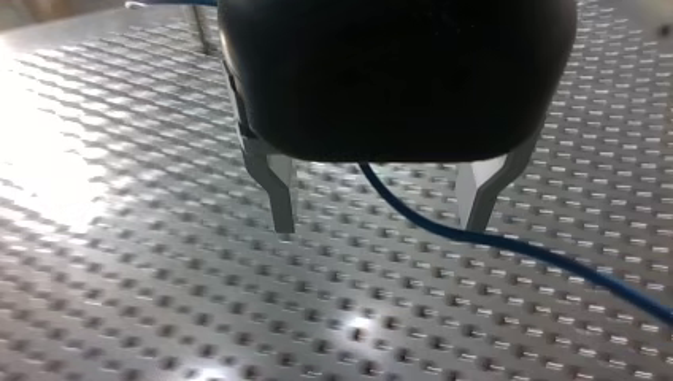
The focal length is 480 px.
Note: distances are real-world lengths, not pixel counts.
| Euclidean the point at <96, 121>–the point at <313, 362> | 278 mm |
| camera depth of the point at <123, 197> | 344 mm |
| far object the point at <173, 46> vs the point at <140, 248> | the point at <173, 46> |
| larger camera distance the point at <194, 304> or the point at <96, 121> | the point at <96, 121> |
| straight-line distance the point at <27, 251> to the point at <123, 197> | 68 mm |
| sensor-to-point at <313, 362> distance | 262 mm |
